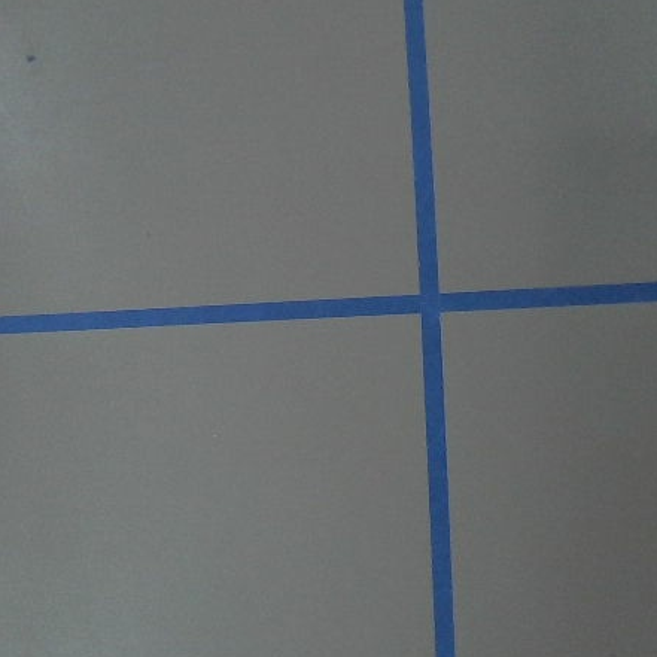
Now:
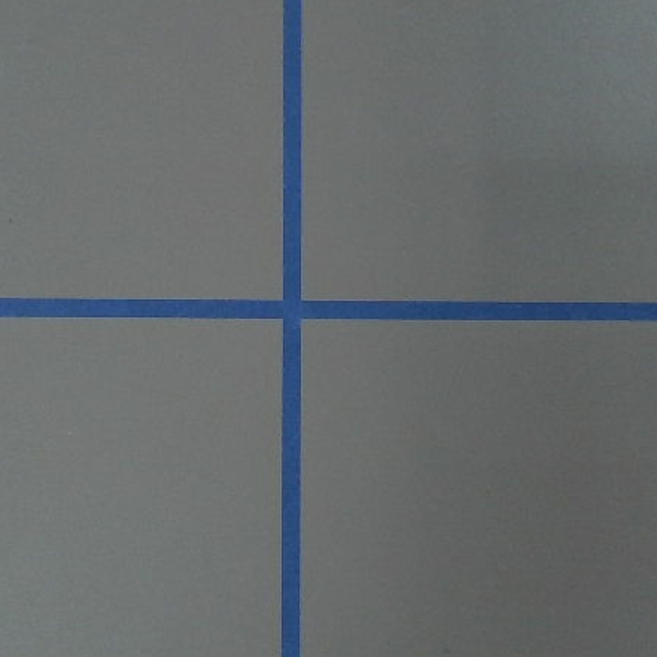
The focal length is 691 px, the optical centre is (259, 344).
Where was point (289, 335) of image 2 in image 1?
[429, 330]
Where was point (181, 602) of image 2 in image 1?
[331, 602]
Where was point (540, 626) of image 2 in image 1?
out of view
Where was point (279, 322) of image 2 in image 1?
[417, 317]
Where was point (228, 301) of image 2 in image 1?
[364, 299]
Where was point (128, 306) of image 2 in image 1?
[265, 310]
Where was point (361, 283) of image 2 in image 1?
[501, 273]
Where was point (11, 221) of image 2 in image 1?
[149, 234]
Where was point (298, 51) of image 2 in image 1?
[422, 41]
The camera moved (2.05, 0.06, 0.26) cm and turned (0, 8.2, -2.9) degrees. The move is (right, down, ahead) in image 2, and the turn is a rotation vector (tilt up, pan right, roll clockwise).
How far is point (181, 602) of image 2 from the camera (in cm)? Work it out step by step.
Match in image 1: (331, 602)
Lens distortion: small
Corrected for the turn = (331, 602) rotated by (0, -8.2, 2.9) degrees = (219, 602)
Shift in x = 219 - 181 = 38 px
Pixels from centre = 219 - 259 = -40 px
Depth = (focal length · move right - pixels from centre · move ahead) / shift = (691 · 2.05 - (-40) · 0.26) / 38 = (1416.55 - (-10.4)) / 38 = 1426.95 / 38 = 37.6 cm
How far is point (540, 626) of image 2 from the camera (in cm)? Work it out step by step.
Match in image 1: out of view, so can't triangulate
Estimated depth ≈ 37.7 cm
